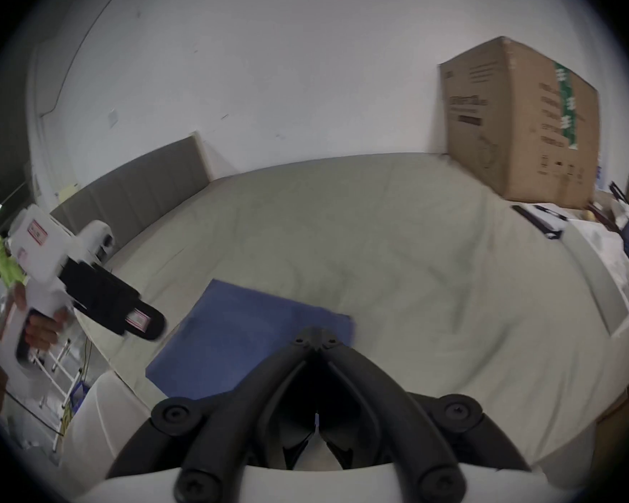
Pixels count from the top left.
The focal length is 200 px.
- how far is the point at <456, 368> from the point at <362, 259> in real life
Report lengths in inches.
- distance from the point at <362, 259> to the point at <456, 368> is roughly 8.9 inches
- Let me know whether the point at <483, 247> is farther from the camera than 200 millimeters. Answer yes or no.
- Yes.
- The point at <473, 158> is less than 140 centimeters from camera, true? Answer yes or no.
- Yes.
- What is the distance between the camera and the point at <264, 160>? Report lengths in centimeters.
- The point at <264, 160> sits 115.8 centimeters from the camera.
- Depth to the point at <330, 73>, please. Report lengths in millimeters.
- Looking through the camera, the point at <330, 73> is about 769 millimeters away.
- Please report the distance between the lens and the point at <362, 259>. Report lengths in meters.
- The point at <362, 259> sits 0.345 meters from the camera.
